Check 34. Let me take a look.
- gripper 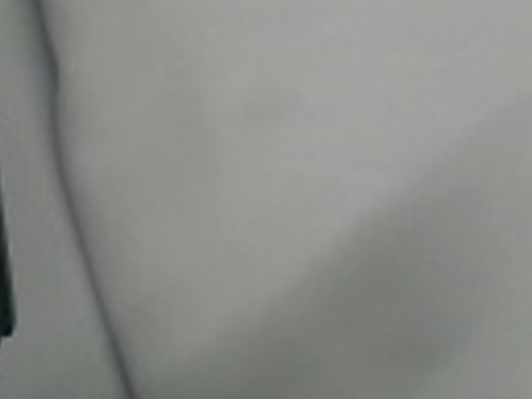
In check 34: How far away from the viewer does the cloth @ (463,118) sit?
About 172 millimetres.
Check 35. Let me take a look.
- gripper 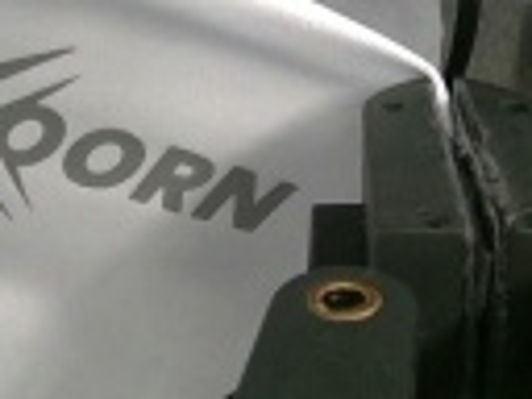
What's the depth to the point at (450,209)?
About 86 millimetres.
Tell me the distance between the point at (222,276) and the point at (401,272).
About 89 millimetres.
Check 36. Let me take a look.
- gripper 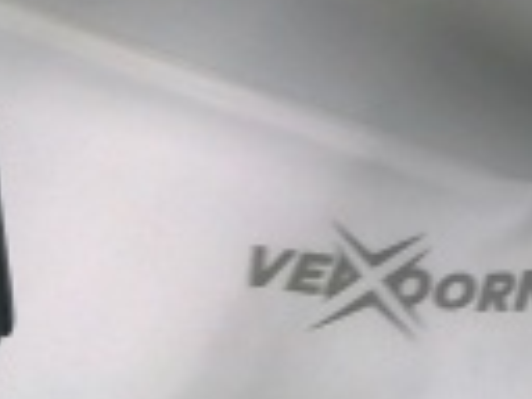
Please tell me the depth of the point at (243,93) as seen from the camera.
About 210 millimetres.
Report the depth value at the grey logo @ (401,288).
About 193 millimetres.
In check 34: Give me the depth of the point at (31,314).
About 136 millimetres.
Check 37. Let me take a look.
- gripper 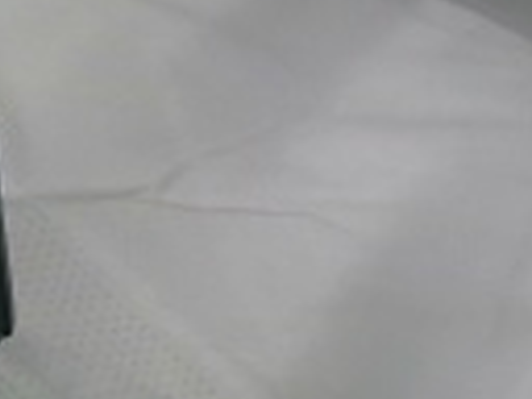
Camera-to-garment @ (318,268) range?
About 218 millimetres.
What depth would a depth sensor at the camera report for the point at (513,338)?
About 214 millimetres.
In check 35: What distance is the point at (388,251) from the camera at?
About 84 millimetres.
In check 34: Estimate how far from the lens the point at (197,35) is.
About 160 millimetres.
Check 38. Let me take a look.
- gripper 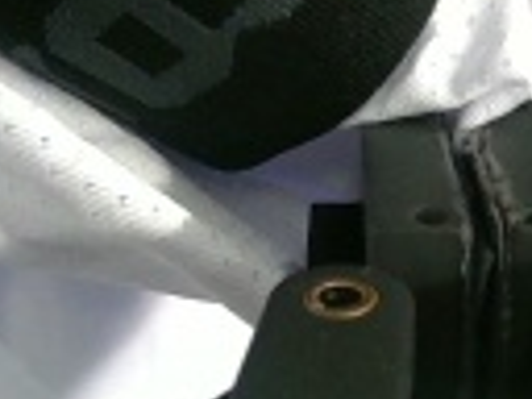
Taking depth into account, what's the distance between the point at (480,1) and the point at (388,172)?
About 29 millimetres.
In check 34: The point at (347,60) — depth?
About 169 millimetres.
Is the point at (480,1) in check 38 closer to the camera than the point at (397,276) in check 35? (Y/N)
N.
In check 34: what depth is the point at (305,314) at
About 148 millimetres.
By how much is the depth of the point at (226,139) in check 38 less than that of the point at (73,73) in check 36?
105 millimetres.
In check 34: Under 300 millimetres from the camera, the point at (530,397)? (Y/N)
Y.
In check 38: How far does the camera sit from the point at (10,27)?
About 80 millimetres.
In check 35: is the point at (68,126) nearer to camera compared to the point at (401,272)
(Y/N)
N.
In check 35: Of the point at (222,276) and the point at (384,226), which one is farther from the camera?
The point at (222,276).
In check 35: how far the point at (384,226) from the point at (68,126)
About 95 millimetres.
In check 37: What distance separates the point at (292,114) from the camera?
About 243 millimetres.
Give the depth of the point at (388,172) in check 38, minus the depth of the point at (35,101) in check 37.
-137 millimetres.
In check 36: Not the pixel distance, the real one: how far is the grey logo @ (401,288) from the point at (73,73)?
About 85 millimetres.
